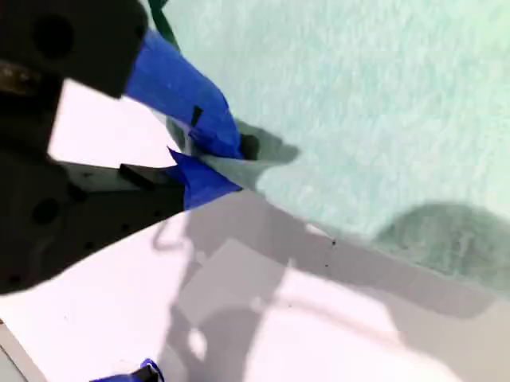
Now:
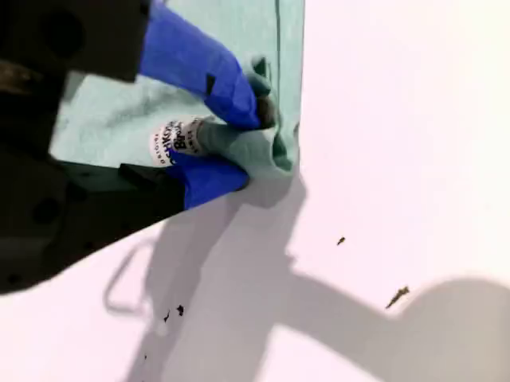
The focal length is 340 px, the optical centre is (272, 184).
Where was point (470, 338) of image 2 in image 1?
out of view
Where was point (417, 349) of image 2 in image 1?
out of view
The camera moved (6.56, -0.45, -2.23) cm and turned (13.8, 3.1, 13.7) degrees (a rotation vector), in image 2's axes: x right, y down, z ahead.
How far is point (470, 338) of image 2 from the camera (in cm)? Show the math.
In image 1: out of view, so can't triangulate
Depth: about 7.9 cm
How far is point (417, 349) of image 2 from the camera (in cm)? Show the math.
In image 1: out of view, so can't triangulate
Depth: about 8.4 cm
